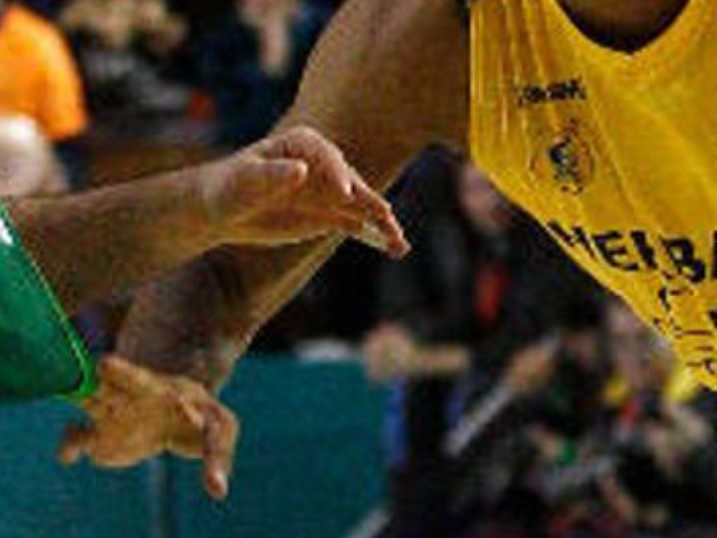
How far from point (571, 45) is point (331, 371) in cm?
806

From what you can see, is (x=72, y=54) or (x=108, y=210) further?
(x=72, y=54)

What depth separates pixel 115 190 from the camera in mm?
4207

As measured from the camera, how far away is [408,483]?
11661mm

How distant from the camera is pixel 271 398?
12612 mm

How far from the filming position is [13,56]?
11954 millimetres

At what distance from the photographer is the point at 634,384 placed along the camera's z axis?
10.5 m

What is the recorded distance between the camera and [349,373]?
500 inches

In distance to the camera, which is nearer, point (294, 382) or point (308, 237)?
point (308, 237)

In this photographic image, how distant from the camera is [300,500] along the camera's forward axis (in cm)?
1264

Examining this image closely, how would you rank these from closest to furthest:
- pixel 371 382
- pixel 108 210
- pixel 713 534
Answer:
pixel 108 210 → pixel 713 534 → pixel 371 382

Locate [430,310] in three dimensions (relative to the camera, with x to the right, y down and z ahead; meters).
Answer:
(0.22, 0.13, 11.78)

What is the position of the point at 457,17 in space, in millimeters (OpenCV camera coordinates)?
(121, -307, 4710)

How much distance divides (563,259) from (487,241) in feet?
1.54

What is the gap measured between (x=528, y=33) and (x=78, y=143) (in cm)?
781

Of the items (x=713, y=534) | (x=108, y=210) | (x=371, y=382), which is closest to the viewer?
(x=108, y=210)

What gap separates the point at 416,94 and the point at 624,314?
5888 mm

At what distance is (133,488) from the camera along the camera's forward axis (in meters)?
12.7

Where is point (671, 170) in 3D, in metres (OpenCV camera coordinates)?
(0.37, -0.12, 4.58)

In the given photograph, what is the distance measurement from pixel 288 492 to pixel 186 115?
4.64 ft

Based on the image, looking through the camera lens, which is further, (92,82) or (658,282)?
(92,82)

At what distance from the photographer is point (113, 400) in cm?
428

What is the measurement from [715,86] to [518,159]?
302 millimetres
